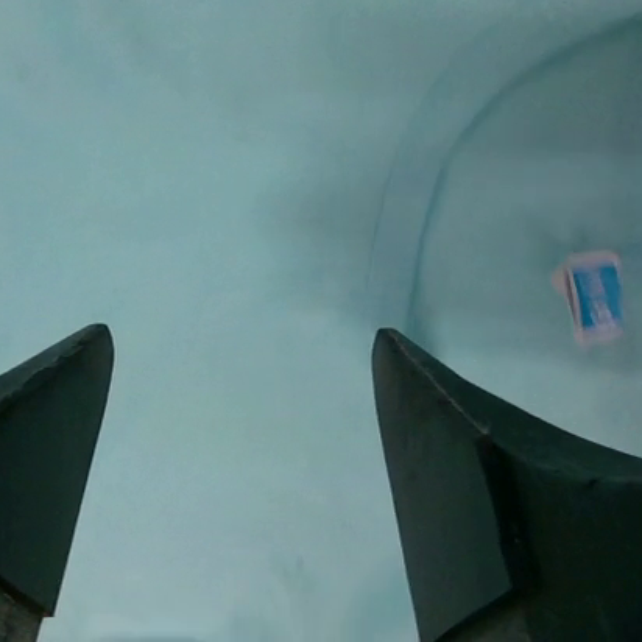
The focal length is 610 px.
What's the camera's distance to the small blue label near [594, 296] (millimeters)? 198mm
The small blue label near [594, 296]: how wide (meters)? 0.016m
